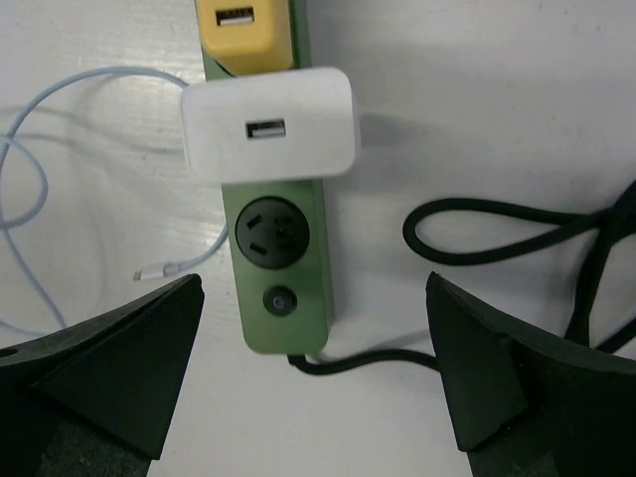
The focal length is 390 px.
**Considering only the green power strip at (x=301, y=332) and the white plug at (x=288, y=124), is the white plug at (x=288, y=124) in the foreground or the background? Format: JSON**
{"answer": "the foreground"}

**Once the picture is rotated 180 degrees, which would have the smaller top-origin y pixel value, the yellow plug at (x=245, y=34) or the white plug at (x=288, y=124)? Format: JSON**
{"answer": "the white plug"}

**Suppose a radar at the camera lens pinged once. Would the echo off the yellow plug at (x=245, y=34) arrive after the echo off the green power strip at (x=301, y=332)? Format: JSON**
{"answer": "no"}

